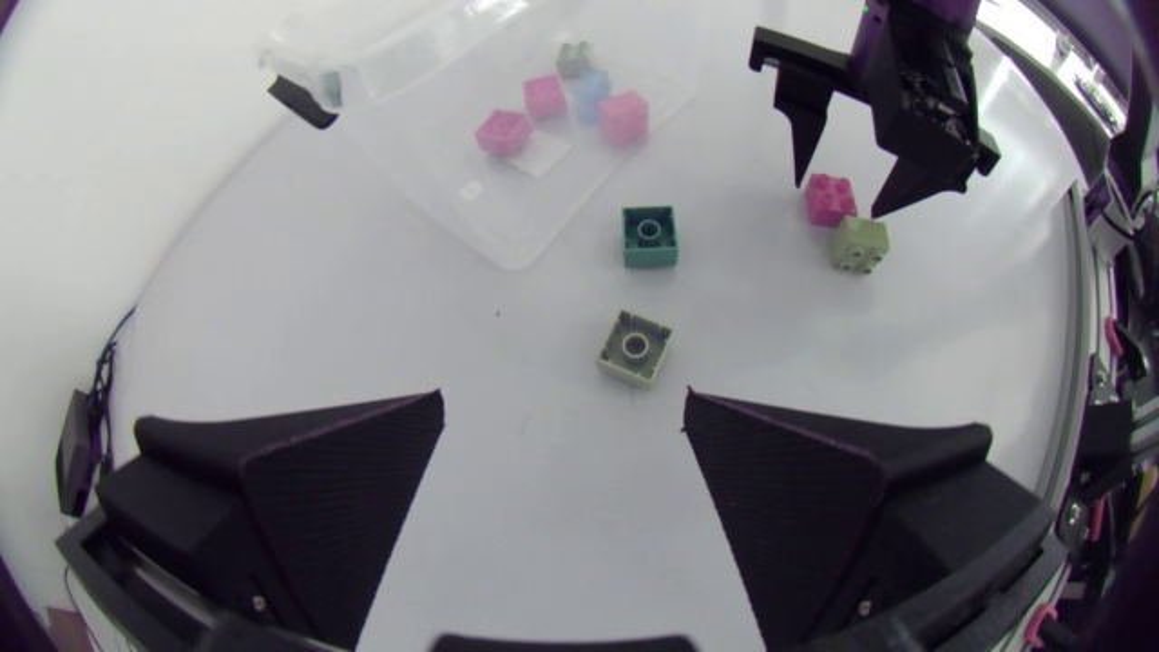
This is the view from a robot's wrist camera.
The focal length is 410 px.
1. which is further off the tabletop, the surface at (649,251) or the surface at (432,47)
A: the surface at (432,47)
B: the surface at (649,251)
A
